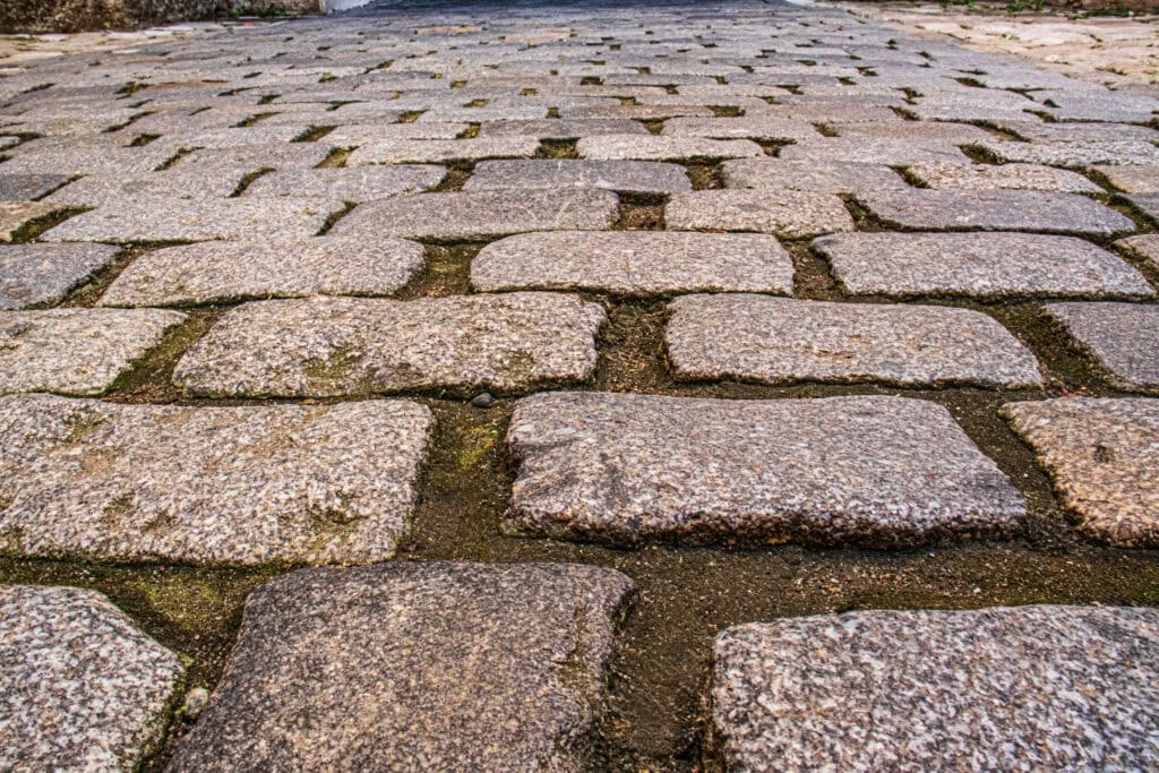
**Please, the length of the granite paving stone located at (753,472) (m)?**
Somewhere around 0.225 metres.

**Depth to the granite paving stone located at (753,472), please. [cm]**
Its depth is about 42.1 centimetres.

